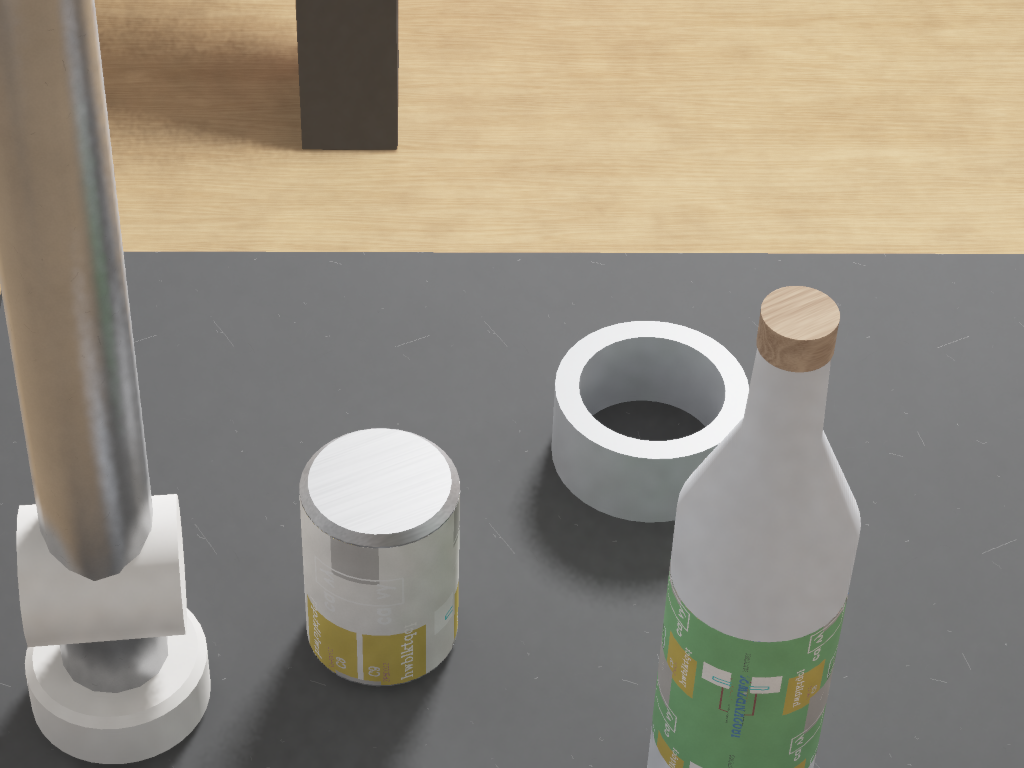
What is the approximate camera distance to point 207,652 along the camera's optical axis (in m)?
1.117

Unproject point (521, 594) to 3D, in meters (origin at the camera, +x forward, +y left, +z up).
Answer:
(1.184, -0.005, -0.105)

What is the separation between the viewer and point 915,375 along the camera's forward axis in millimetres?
1302

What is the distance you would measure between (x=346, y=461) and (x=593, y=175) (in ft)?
4.796

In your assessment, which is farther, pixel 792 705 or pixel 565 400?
pixel 565 400

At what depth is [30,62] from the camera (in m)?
0.853

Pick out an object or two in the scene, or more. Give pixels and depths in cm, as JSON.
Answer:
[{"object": "can", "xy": [380, 555], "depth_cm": 106.8}]

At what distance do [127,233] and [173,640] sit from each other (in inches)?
54.11

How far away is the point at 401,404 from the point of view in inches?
50.23

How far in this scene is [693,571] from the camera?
3.179 ft

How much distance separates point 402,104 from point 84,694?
1579 millimetres

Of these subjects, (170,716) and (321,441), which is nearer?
(170,716)

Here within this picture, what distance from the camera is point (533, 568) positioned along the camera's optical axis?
119.7cm

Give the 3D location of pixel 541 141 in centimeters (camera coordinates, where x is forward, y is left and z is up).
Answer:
(256.2, -3.2, 26.3)

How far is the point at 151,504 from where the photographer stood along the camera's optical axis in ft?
3.426

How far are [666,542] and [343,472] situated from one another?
0.663 ft

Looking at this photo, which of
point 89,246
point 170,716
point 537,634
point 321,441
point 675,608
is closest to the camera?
point 89,246

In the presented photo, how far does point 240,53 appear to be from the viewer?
2.658 m
